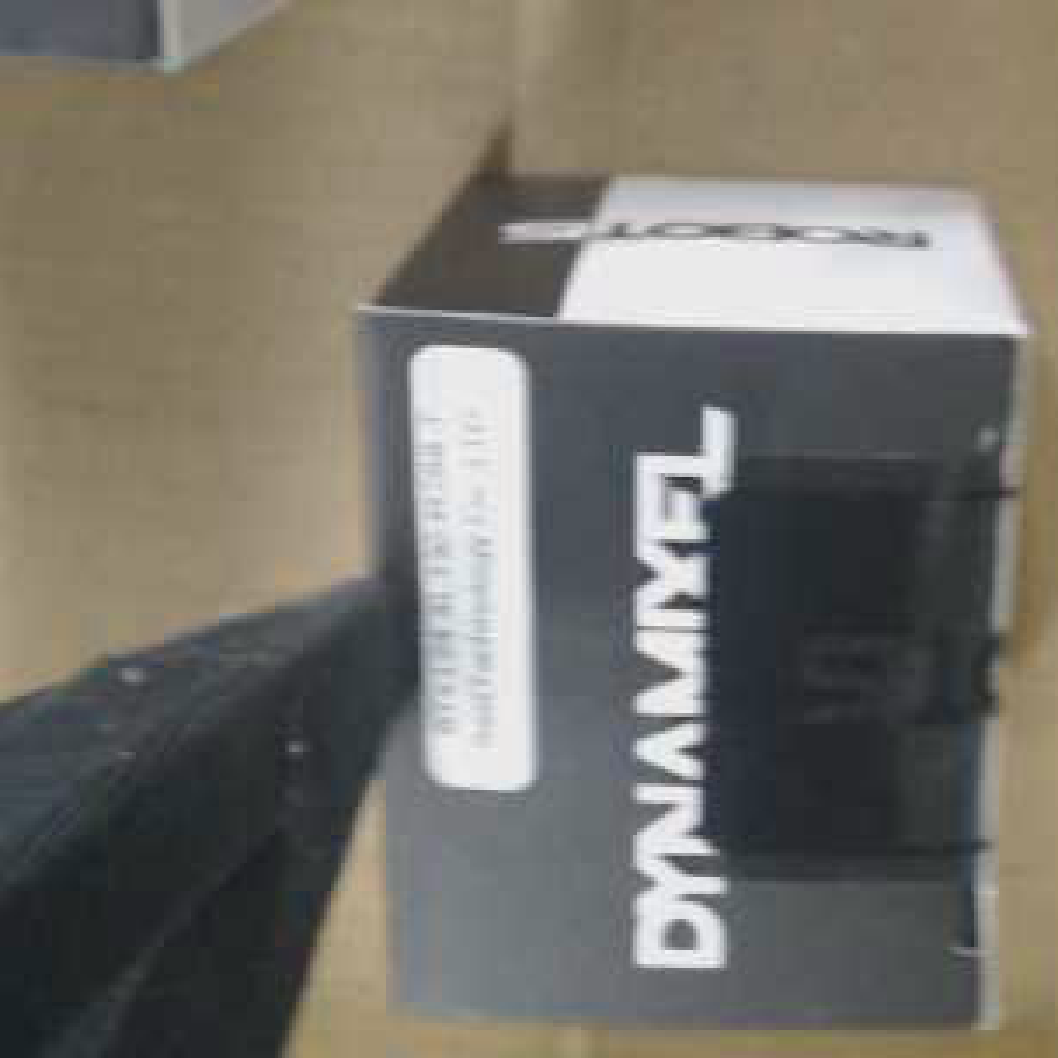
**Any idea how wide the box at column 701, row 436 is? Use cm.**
4.4

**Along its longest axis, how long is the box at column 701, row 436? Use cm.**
7.5

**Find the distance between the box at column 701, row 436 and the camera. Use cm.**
16.7

